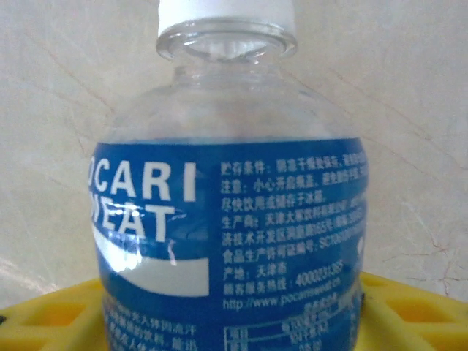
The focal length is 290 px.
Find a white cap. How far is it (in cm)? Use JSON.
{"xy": [276, 12], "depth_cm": 7.0}
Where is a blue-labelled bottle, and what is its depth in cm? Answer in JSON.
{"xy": [228, 179], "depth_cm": 5.3}
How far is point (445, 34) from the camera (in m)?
0.103
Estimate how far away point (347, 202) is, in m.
0.062
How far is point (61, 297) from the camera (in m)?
0.071
